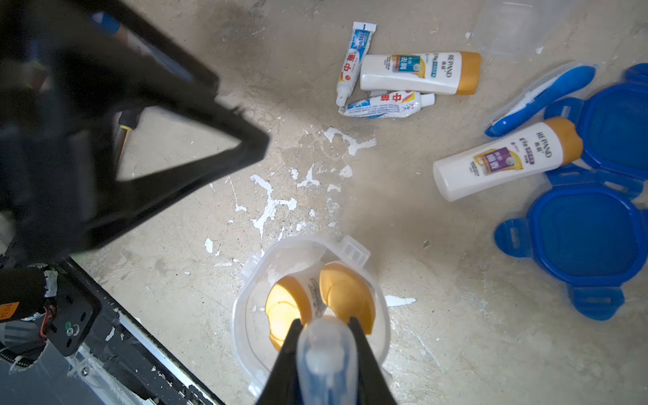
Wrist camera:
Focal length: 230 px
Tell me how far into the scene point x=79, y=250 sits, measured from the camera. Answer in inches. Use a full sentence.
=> From the lens, point x=79, y=250 is about 2.9 in away.
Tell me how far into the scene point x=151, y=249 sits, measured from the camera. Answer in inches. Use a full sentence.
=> From the lens, point x=151, y=249 is about 12.0 in away.
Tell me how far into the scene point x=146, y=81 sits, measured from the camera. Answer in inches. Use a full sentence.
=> From the lens, point x=146, y=81 is about 2.5 in away.
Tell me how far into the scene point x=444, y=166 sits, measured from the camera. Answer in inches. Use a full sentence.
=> From the lens, point x=444, y=166 is about 8.6 in away.
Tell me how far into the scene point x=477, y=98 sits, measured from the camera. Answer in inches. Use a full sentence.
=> From the lens, point x=477, y=98 is about 9.6 in away.
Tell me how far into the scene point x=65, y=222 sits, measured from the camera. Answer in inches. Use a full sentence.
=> From the lens, point x=65, y=222 is about 2.6 in away.
